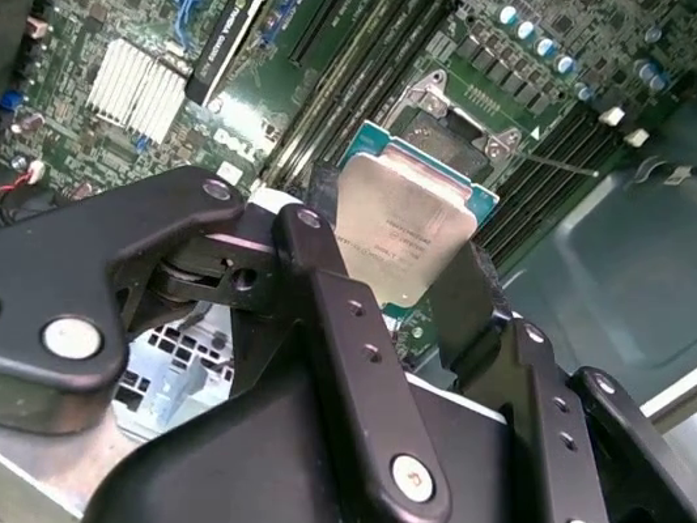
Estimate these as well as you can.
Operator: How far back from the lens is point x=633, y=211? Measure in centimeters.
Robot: It's 28.1 centimeters away.
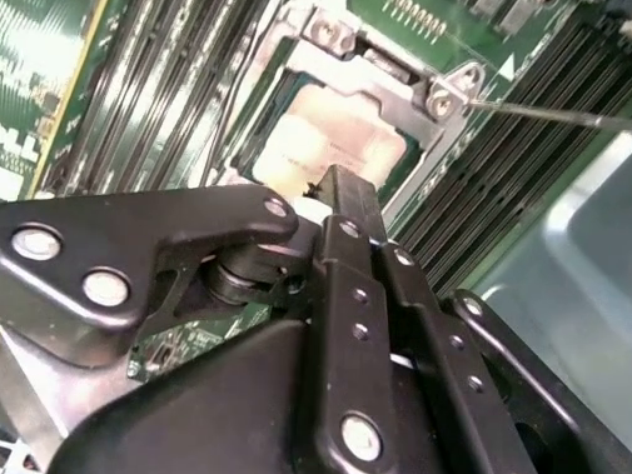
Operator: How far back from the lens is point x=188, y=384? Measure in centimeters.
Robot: It's 6.6 centimeters away.
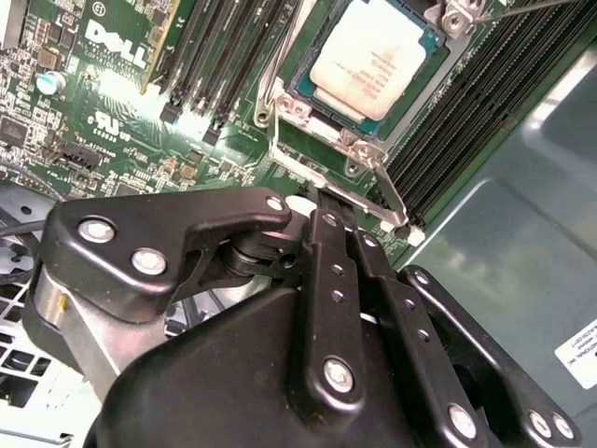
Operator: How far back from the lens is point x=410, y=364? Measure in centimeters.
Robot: It's 7.5 centimeters away.
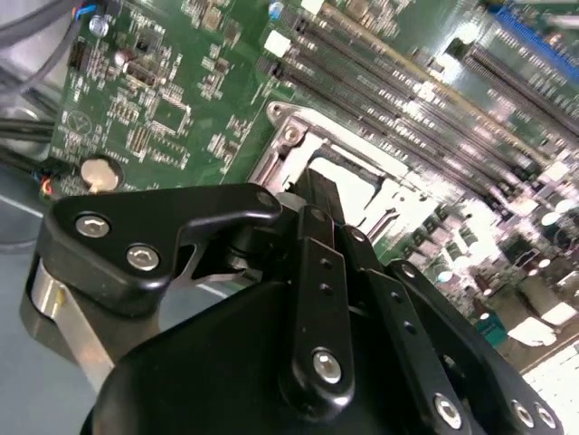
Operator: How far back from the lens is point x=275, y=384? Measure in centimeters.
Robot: It's 6.3 centimeters away.
